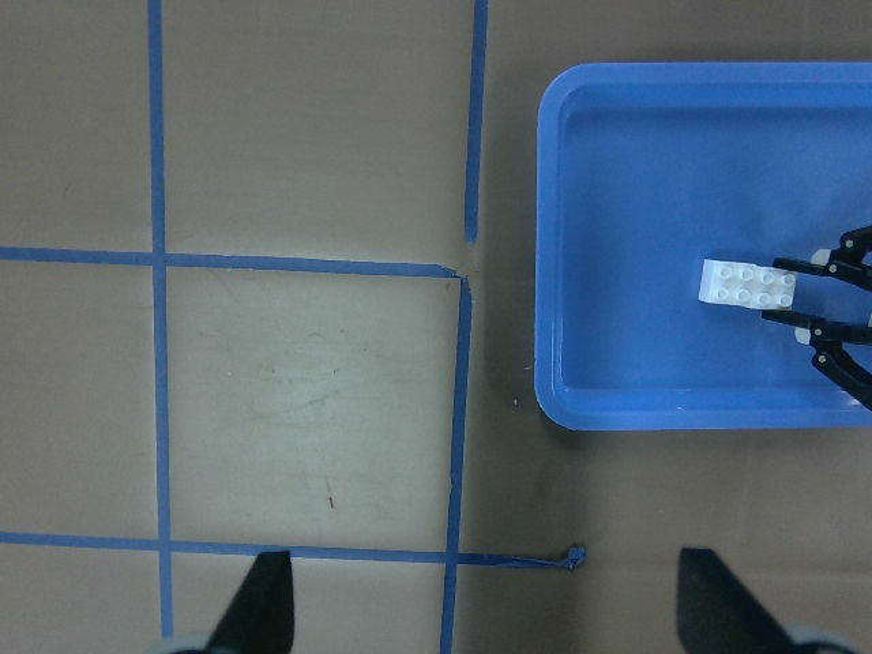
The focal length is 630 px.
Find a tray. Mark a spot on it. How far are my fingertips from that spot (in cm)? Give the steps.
Where the fingertips would meet: at (488, 556), depth ≈ 16.0 cm
Tray: at (676, 164), depth ≈ 48.0 cm
Ahead = object depth − fingertip depth = 48.0 − 16.0 = 32.0 cm
Right of the fingertips ≈ 16.8 cm
Down from the fingertips ≈ -18.3 cm
Distance = √(ahead² + right² + down²) = √(32.0² + 16.8² + (-18.3)²) = 40.5 cm
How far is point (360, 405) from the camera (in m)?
0.51
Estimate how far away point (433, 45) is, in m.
0.47
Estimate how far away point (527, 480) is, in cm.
52.0
